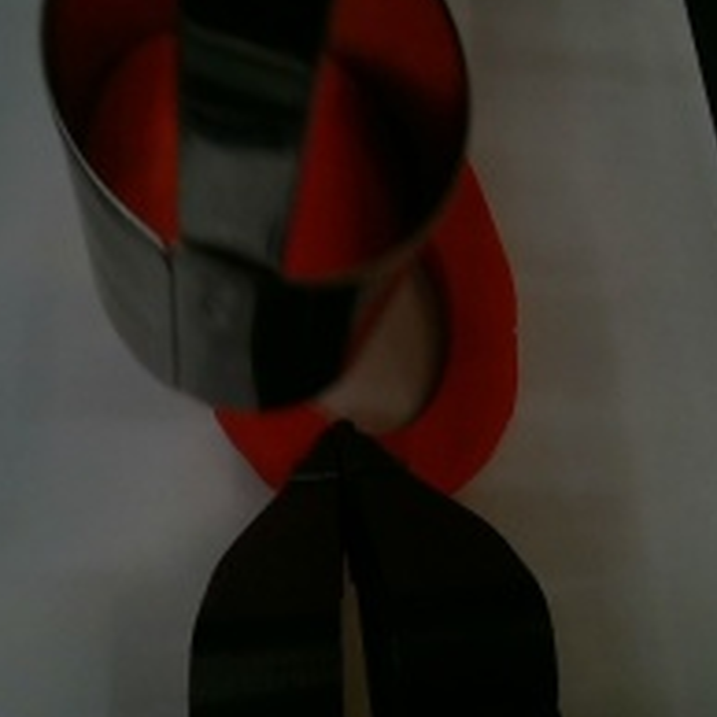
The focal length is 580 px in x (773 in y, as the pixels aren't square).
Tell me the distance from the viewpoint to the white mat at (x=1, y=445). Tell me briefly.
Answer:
Roughly 15 centimeters.
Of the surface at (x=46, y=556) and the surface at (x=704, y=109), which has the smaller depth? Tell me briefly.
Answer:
Pretty sure it's the surface at (x=46, y=556).
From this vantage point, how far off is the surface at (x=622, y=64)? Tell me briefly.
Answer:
The surface at (x=622, y=64) sits about 22 centimeters away.
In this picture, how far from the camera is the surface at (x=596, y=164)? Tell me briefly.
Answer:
That's 21 centimeters.
